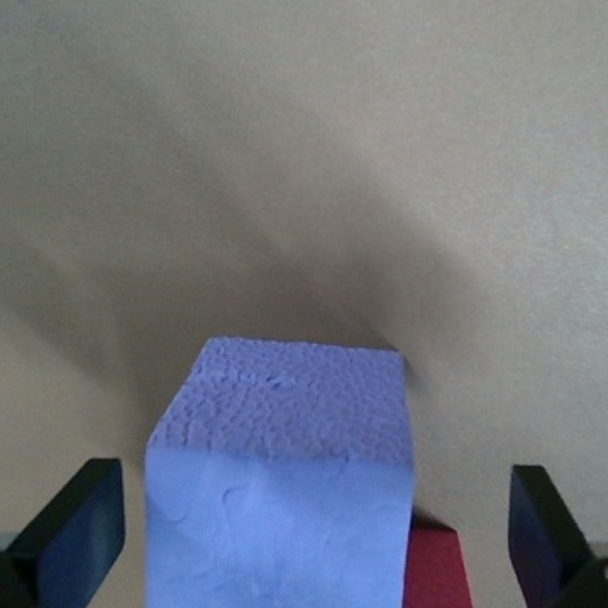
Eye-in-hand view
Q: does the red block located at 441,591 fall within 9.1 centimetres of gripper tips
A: yes
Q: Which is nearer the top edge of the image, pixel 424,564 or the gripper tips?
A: the gripper tips
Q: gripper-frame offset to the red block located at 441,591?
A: 1.3 inches to the right; 1.3 inches down; 0.5 inches forward
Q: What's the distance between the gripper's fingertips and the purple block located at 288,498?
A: 1.1 inches
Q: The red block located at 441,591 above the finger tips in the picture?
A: no
